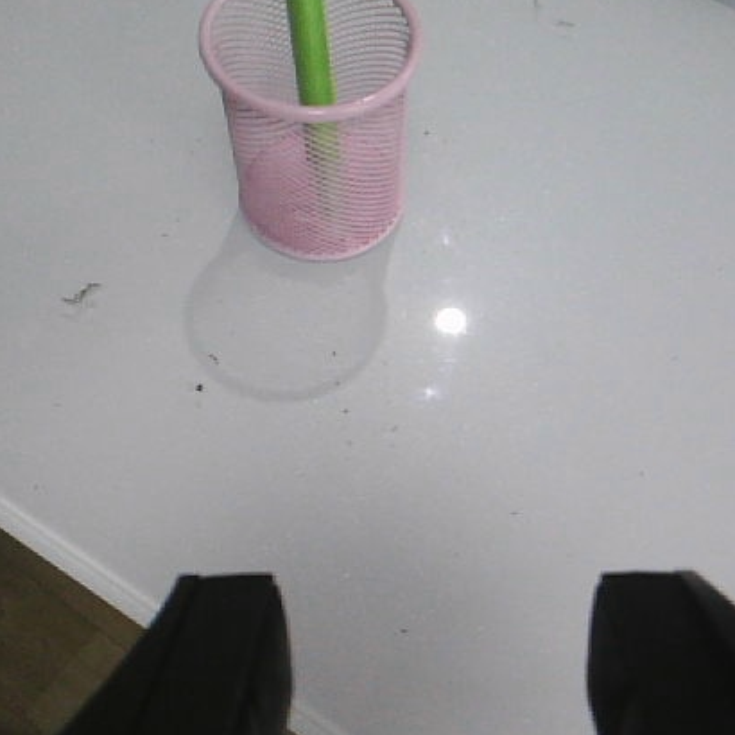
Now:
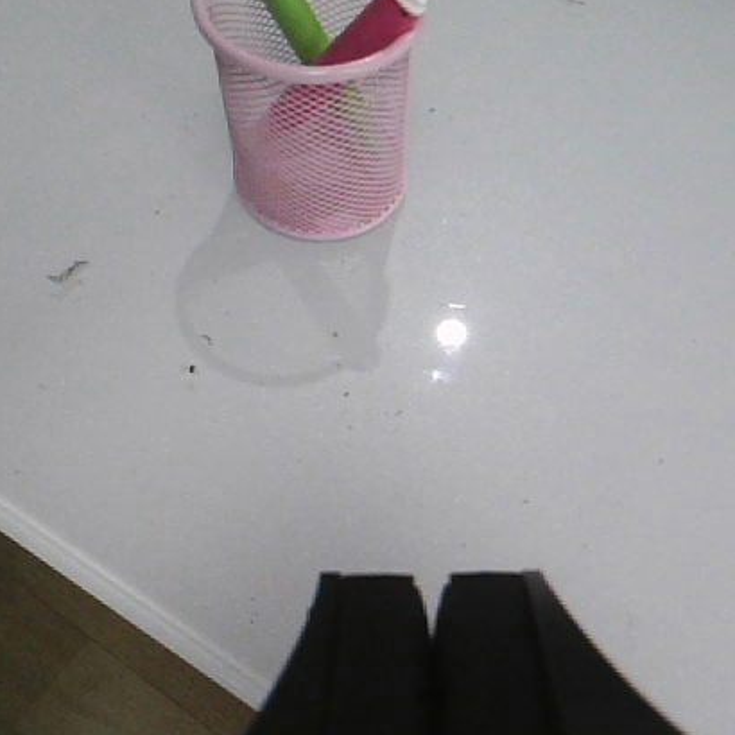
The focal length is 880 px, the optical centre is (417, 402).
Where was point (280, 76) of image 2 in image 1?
[282, 114]
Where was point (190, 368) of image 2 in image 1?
[198, 386]
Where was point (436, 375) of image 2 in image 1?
[430, 392]
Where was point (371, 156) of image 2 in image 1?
[369, 184]
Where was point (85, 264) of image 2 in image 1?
[97, 286]
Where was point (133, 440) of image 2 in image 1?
[146, 455]
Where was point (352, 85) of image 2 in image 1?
[351, 122]
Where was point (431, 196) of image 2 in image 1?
[426, 217]
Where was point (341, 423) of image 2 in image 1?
[341, 438]
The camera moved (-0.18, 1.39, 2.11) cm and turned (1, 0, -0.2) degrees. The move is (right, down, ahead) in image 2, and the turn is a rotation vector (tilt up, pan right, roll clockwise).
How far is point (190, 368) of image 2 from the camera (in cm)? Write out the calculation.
Match in image 1: (198, 386)
Lens distortion: small
Corrected for the turn = (198, 386) rotated by (-1, 0, 0.2) degrees = (198, 401)
Disparity in y = 401 - 368 = 33 px
Pixels from centre = 401 - 402 = -1 px
Depth = (focal length * move down - pixels from centre * move ahead) / disparity = (880 * 1.39 - (-1) * 2.11) / 33 = (1223.2 - (-2.11)) / 33 = 1225.31 / 33 = 37.1 cm
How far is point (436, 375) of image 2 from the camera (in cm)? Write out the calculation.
Match in image 1: (430, 392)
Lens distortion: small
Corrected for the turn = (430, 392) rotated by (-1, 0, 0.2) degrees = (430, 407)
Disparity in y = 407 - 375 = 32 px
Pixels from centre = 407 - 402 = 5 px
Depth = (focal length * move down - pixels from centre * move ahead) / disparity = (880 * 1.39 - 5 * 2.11) / 32 = (1223.2 - 10.55) / 32 = 1212.65 / 32 = 37.9 cm
